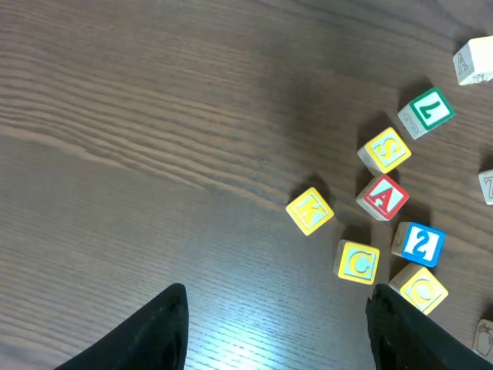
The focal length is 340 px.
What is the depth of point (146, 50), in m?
0.331
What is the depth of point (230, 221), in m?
0.311
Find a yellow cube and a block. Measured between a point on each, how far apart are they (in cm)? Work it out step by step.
Yellow cube: pixel (414, 283), depth ≈ 27.1 cm
Block: pixel (309, 211), depth ≈ 27.9 cm
Offset in the image plane ≈ 10.3 cm
Depth offset = 27.9 − 27.1 = 0.8 cm
Distance = √(offset in the image plane² + depth offset²) = √(10.3² + 0.8²) = 10.3 cm
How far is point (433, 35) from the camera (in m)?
0.322
